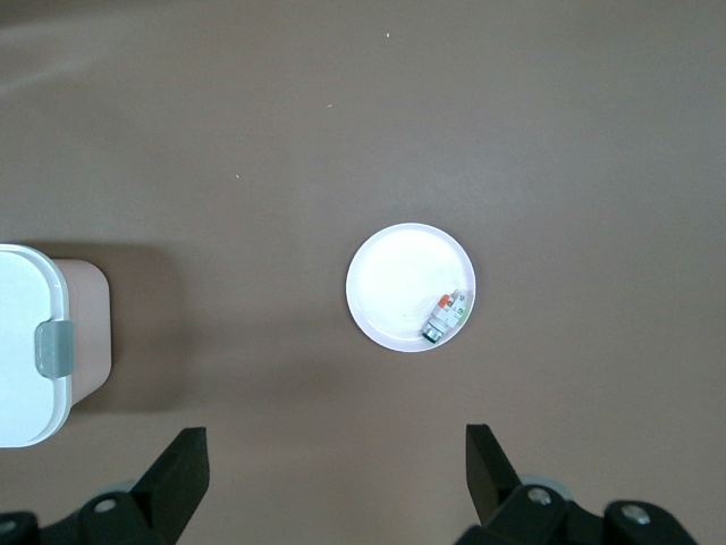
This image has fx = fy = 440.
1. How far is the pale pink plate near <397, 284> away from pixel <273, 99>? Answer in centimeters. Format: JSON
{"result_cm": 32.0}
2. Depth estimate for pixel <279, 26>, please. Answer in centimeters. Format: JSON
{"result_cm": 62.0}
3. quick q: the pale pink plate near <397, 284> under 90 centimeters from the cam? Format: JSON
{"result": true}
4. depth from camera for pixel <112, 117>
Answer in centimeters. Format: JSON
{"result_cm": 63.3}
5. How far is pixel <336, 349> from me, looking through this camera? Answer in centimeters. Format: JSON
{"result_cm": 65.2}
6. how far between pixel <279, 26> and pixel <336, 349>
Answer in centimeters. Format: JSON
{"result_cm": 47.1}
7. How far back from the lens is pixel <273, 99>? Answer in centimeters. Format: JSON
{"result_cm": 62.8}
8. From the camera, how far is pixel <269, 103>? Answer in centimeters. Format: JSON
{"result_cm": 62.9}
